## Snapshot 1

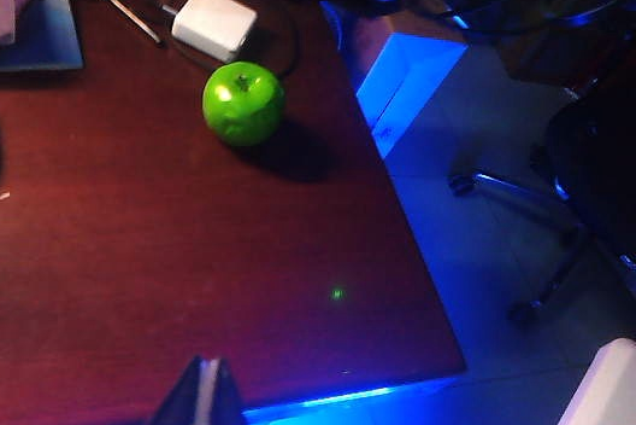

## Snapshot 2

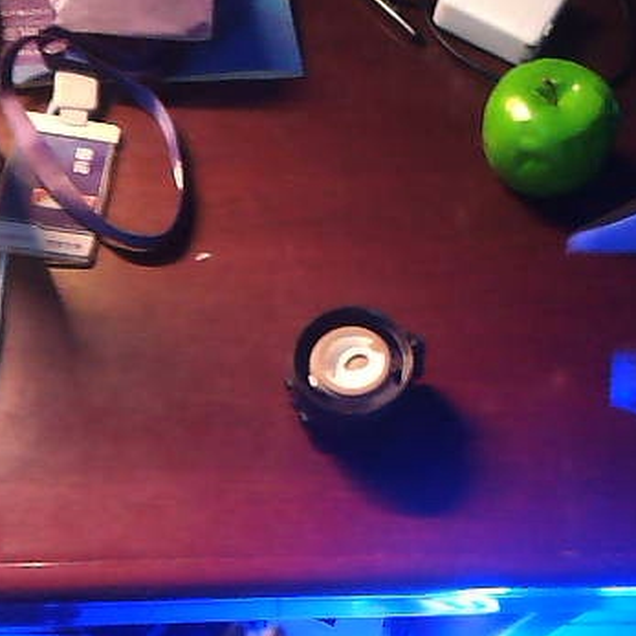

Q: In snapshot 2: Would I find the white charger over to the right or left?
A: Right.
